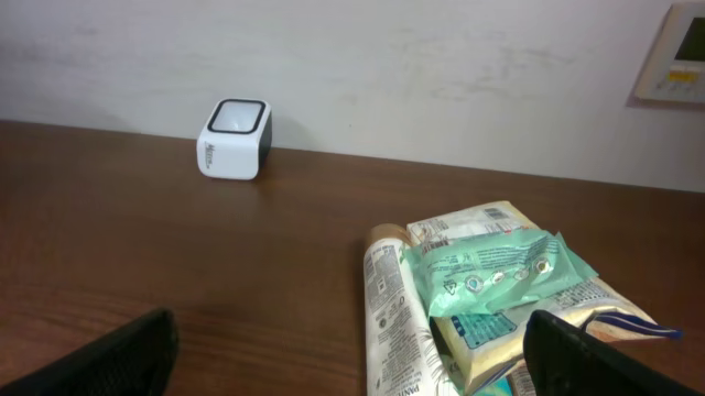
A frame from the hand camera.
Ignoring sideways offset, the green wipes pack is ahead of the fingertips along the tool axis by 14 cm.
To bring the tool in line with the green wipes pack, nudge it right.
